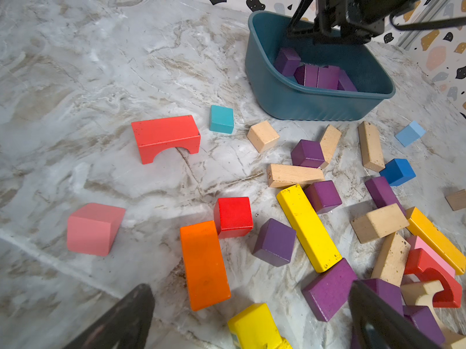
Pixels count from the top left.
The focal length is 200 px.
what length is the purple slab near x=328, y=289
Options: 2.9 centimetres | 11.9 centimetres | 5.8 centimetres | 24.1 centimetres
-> 5.8 centimetres
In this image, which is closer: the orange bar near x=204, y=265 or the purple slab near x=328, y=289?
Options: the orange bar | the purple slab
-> the orange bar
